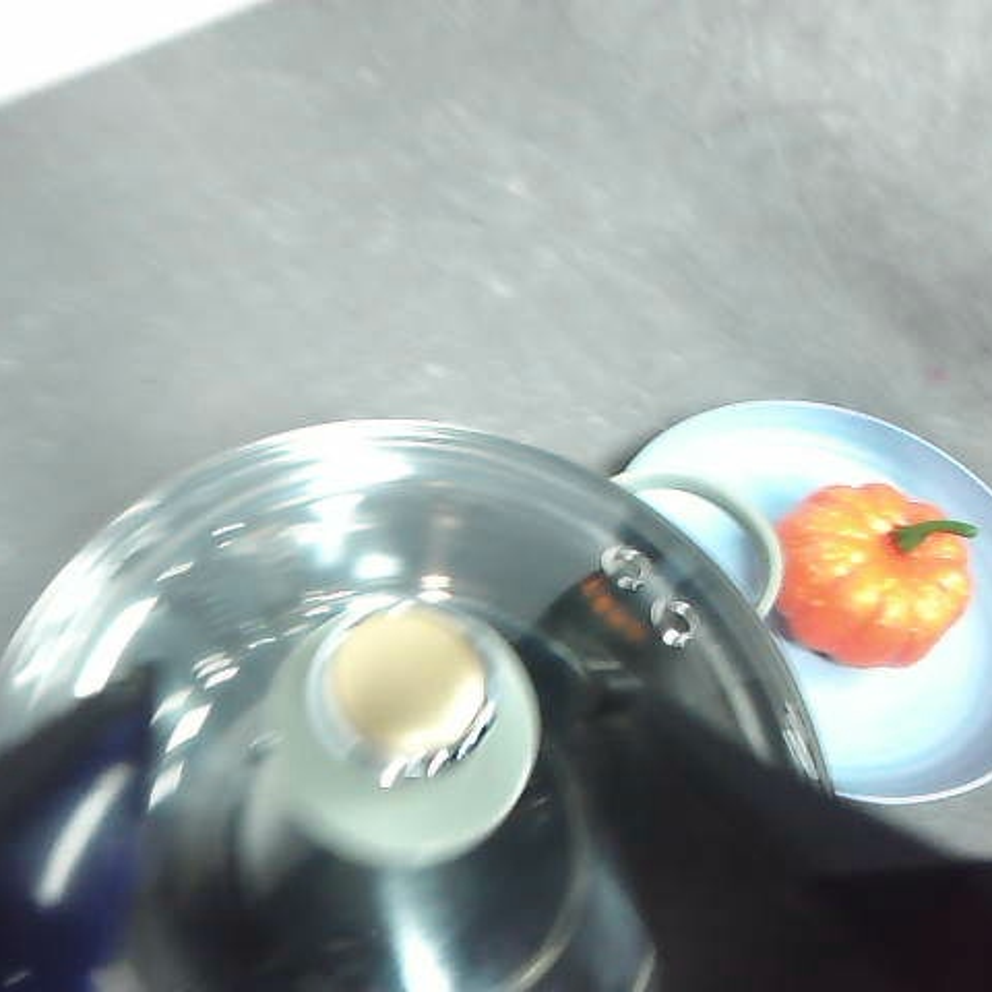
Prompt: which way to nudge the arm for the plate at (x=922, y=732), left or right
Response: Right

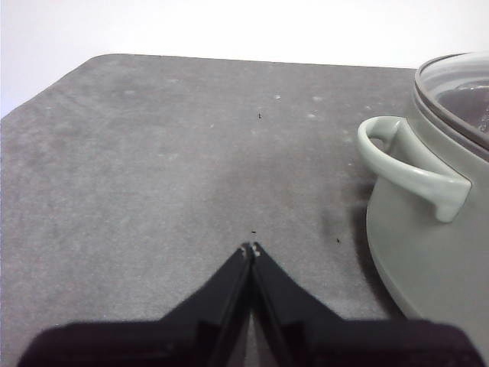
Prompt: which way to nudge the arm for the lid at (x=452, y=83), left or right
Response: Right

